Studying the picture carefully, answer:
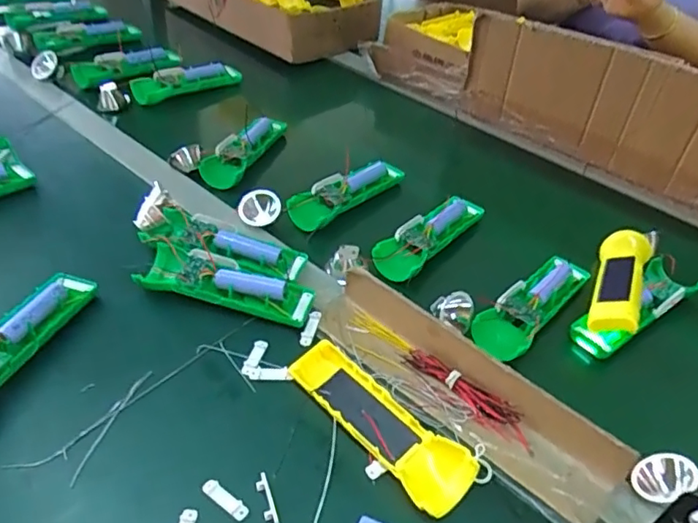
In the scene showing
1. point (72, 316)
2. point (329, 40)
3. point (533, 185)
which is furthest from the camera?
point (329, 40)

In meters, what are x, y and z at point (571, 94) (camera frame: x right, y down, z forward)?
(0.304, -0.228, 0.784)

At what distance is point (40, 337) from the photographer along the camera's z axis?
1.601ft

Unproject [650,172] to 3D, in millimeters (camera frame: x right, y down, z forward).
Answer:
(402, -119, 766)

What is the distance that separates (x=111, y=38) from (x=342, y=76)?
1.484ft

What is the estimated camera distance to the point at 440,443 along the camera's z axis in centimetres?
42.6

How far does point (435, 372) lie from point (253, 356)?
157 mm

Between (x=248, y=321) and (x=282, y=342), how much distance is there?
0.042 m

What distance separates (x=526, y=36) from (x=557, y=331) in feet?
1.391

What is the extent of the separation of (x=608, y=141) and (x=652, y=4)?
326 millimetres

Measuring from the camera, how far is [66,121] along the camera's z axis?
2.555 feet

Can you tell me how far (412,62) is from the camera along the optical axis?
967 millimetres

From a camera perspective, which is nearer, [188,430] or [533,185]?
[188,430]

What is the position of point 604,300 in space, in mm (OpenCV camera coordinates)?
(243, 37, 548)

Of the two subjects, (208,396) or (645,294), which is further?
(645,294)

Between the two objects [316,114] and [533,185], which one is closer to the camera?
[533,185]

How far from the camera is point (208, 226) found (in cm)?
59.2

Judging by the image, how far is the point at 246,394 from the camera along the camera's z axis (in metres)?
0.480

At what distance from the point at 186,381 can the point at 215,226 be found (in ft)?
0.562

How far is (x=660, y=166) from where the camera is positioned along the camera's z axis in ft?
2.473

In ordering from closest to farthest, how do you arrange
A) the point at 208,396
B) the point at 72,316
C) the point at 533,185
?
the point at 208,396 → the point at 72,316 → the point at 533,185

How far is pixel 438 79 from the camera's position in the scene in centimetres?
95.2

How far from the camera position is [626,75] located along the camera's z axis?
2.390 feet
